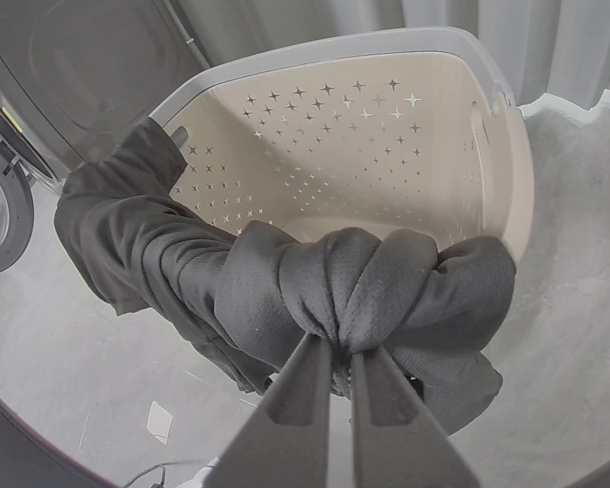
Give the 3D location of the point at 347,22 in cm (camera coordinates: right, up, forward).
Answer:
(9.4, 53.0, 47.5)

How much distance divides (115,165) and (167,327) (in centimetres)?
44.5

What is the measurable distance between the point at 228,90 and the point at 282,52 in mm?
112

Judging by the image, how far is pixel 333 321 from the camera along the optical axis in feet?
0.276

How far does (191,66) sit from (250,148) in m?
0.321

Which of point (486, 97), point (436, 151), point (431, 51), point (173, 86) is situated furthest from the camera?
point (173, 86)

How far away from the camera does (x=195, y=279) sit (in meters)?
0.165

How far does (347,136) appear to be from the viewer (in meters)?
0.334

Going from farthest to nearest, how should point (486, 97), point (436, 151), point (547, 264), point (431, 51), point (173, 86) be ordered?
point (173, 86) > point (547, 264) > point (436, 151) > point (431, 51) > point (486, 97)

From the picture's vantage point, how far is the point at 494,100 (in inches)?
4.58

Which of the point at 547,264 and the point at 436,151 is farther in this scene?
the point at 547,264

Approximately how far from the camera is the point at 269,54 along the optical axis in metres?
0.264

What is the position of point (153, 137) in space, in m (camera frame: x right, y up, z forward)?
(-0.197, 0.126, 0.290)

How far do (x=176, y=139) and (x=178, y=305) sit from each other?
0.805 ft

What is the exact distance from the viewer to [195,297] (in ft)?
0.558

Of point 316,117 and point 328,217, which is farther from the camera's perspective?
point 328,217

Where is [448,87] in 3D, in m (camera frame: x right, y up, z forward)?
(0.143, 0.152, 0.202)

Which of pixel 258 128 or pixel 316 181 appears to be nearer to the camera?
pixel 258 128

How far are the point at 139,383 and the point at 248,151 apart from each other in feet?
1.899

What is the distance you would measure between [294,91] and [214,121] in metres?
0.139

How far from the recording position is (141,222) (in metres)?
0.203

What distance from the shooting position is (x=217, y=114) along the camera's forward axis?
1.165ft

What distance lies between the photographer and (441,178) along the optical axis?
0.320m
